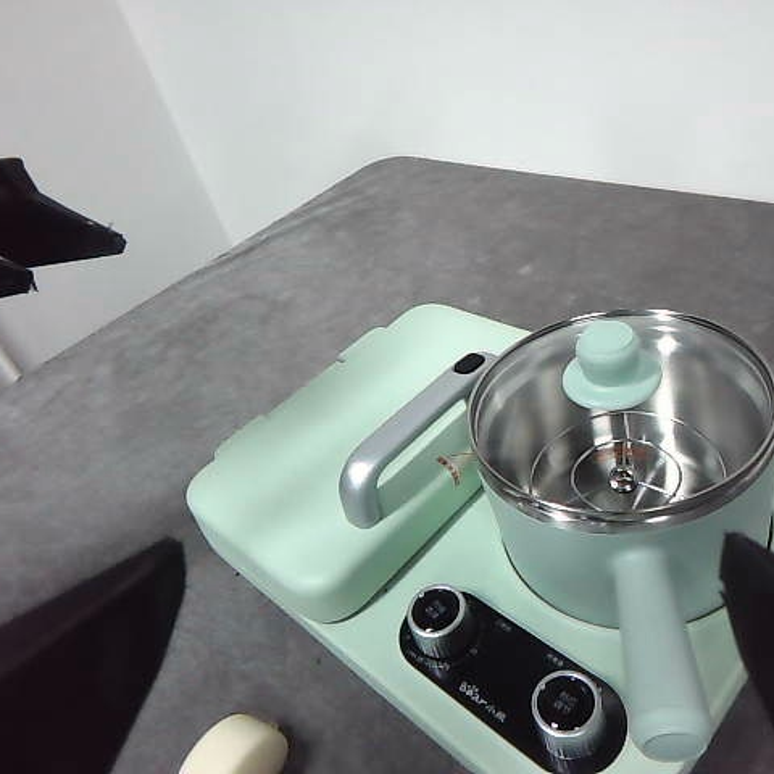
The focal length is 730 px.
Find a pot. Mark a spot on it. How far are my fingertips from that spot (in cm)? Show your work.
Where the fingertips would meet: pixel (457, 559), depth ≈ 12.3 cm
Pot: pixel (623, 428), depth ≈ 38.9 cm
Ahead = object depth − fingertip depth = 38.9 − 12.3 = 26.6 cm
Right of the fingertips ≈ 9.1 cm
Down from the fingertips ≈ -0.6 cm
Distance = √(ahead² + right² + down²) = √(26.6² + 9.1² + (-0.6)²) = 28.1 cm
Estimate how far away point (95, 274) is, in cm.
149.5
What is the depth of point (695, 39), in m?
0.71
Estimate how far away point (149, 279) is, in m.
1.58
